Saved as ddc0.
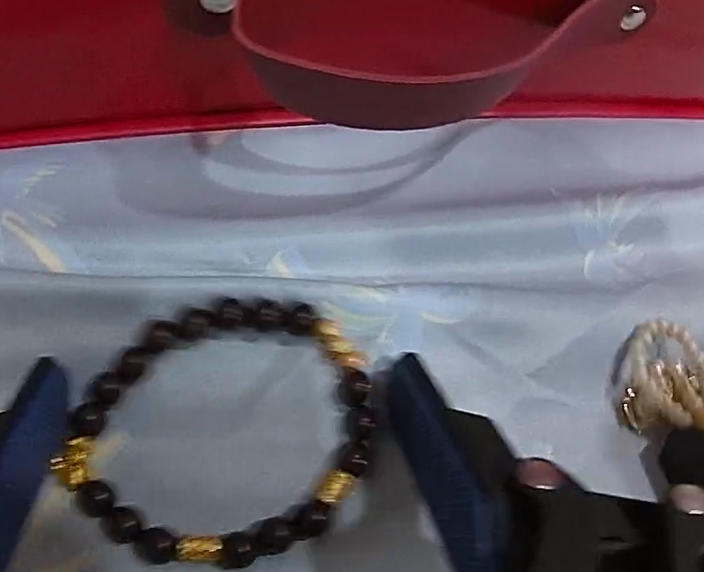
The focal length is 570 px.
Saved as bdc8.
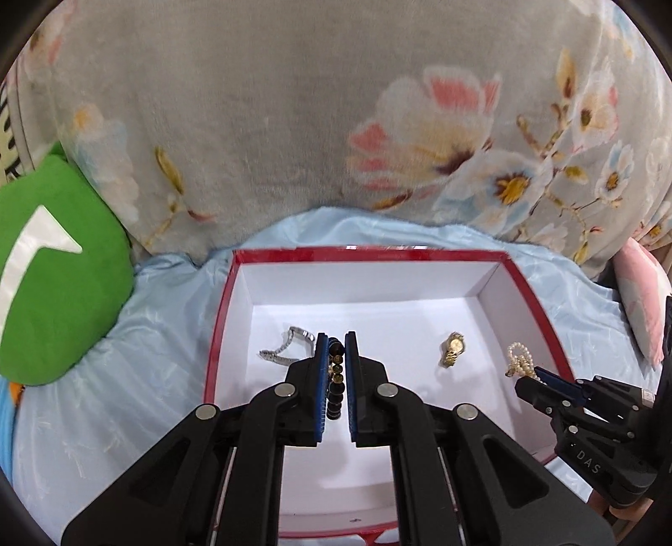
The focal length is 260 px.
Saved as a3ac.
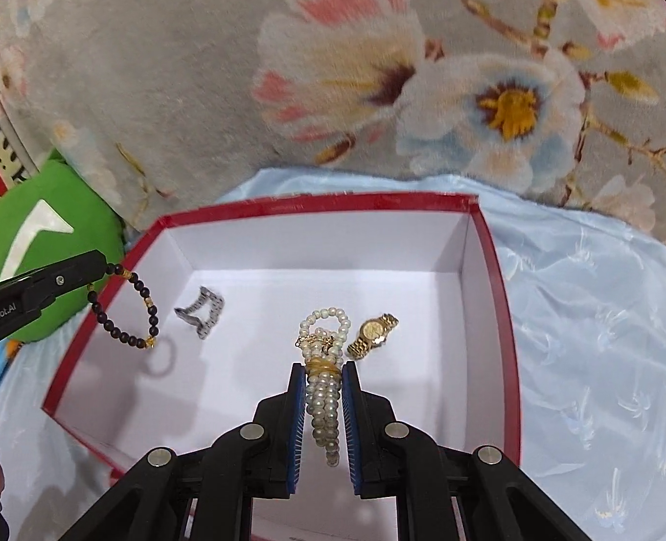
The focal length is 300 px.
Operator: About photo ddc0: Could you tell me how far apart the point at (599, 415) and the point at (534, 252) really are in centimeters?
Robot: 4.8
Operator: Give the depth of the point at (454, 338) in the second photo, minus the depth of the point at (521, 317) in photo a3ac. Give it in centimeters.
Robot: 4.2
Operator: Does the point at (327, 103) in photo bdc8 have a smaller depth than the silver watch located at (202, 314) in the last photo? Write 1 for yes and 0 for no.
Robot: 1
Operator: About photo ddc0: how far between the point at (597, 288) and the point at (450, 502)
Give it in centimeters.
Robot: 8.9
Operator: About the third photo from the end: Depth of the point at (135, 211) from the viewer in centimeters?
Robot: 13.9
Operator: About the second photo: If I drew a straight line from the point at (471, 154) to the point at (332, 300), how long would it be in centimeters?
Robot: 26.0
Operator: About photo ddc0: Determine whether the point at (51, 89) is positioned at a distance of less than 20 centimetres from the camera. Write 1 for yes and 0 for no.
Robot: 1
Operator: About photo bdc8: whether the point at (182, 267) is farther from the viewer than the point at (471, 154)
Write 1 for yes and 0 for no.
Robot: 1
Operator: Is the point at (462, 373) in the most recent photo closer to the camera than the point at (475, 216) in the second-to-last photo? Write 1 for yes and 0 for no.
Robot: 1
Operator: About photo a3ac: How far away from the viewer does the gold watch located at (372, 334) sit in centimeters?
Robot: 23.8
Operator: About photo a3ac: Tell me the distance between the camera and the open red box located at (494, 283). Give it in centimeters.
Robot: 16.9
